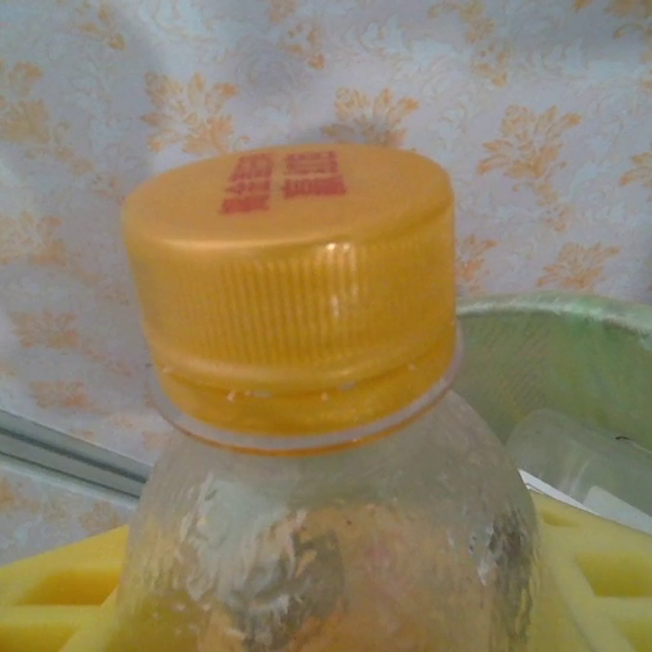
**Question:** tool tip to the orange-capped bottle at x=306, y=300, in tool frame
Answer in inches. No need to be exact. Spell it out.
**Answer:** Left zero inches, up two inches, back one inch.

